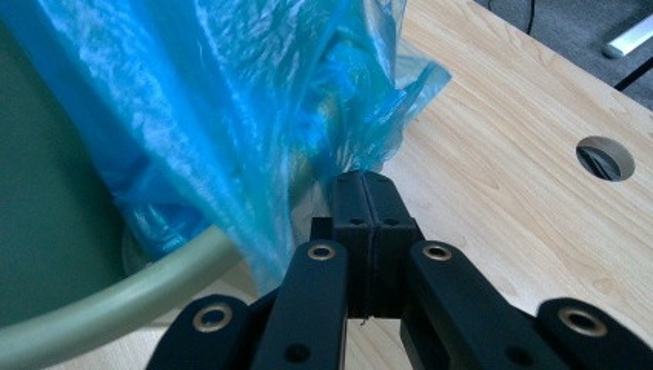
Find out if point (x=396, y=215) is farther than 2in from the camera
yes
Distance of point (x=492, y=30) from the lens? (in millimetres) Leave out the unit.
394
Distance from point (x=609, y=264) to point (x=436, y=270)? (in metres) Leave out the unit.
0.290
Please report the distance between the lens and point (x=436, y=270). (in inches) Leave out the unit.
2.6
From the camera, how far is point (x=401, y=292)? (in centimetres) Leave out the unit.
8.1
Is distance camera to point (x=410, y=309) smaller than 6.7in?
yes
